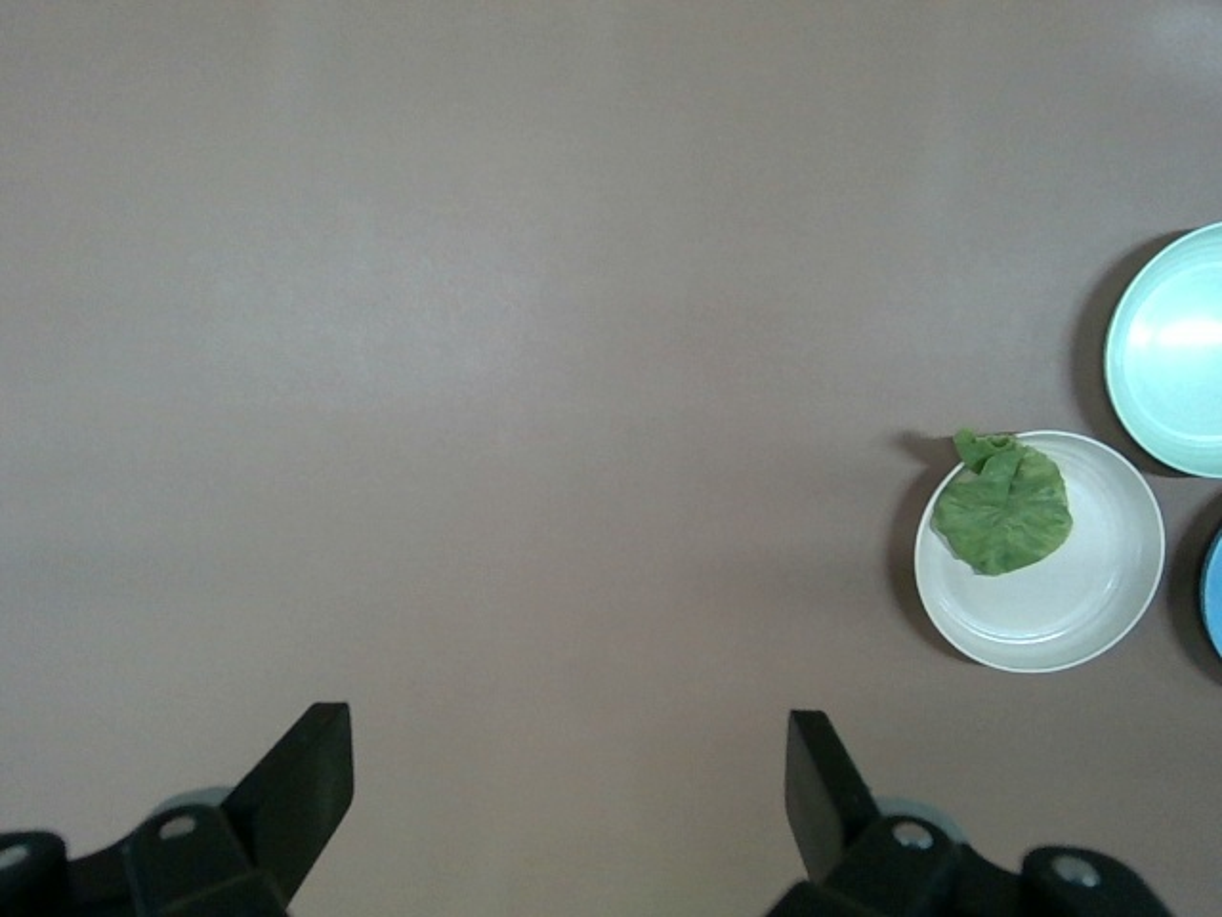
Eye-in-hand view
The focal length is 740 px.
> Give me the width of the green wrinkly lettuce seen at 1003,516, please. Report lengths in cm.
The green wrinkly lettuce seen at 1003,516: about 10.7 cm.
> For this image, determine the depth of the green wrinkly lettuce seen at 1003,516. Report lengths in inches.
23.2 in, roughly.
